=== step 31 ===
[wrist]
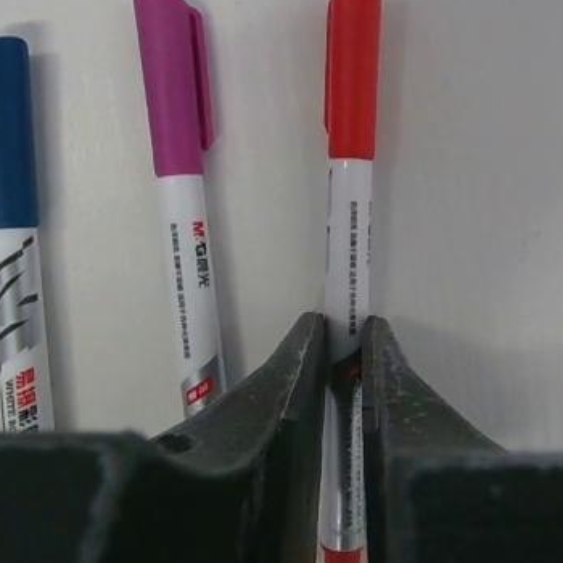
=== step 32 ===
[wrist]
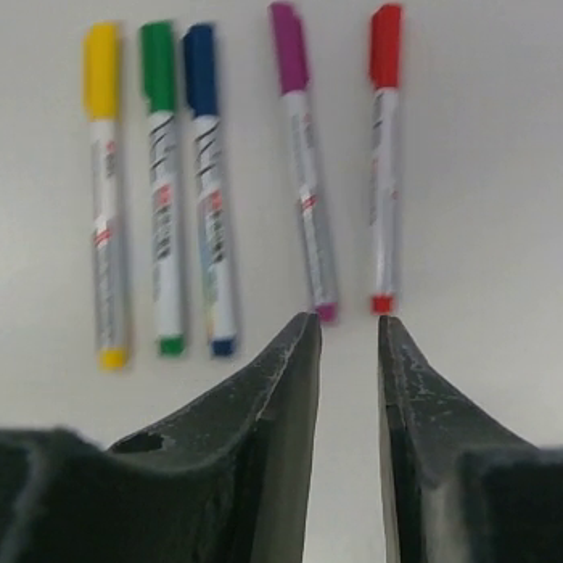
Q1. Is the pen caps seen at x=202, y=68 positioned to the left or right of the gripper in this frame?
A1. Left!

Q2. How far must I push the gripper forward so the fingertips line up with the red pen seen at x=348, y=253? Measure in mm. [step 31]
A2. 10 millimeters.

